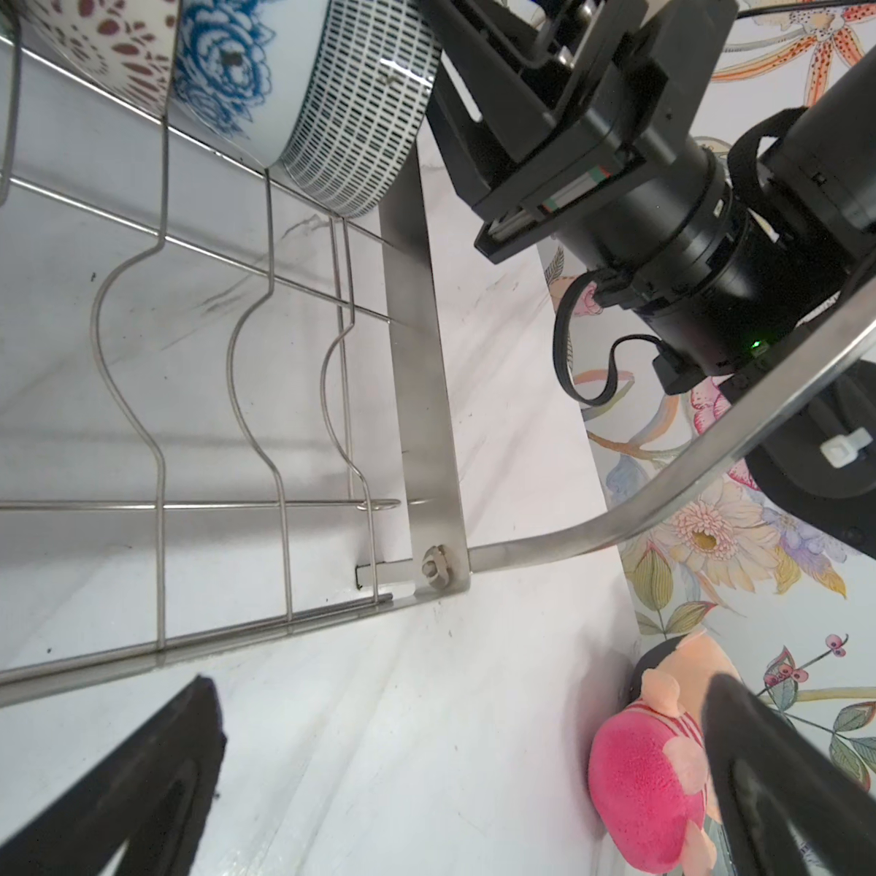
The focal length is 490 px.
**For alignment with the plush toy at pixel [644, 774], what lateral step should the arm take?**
Right: 0.119 m.

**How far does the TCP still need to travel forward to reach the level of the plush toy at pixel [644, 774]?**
0.128 m.

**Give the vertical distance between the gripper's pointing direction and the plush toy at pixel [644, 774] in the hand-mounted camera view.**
Down: 0.245 m.

